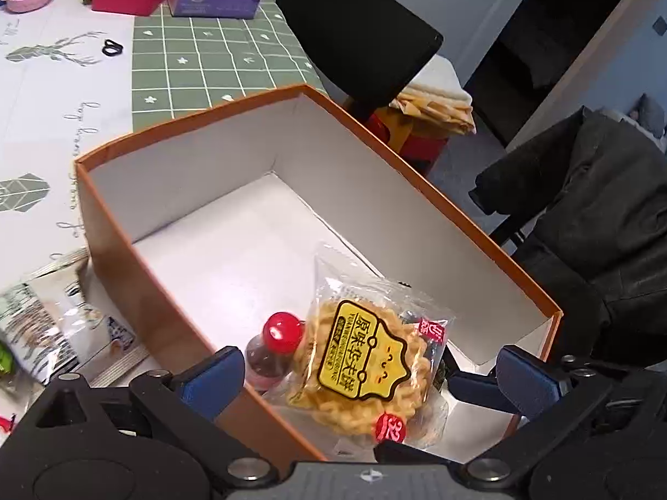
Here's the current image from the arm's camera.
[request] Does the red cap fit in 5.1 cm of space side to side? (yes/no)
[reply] Yes.
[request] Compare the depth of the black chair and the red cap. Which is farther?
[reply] The black chair.
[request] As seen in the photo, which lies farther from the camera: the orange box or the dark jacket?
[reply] The dark jacket.
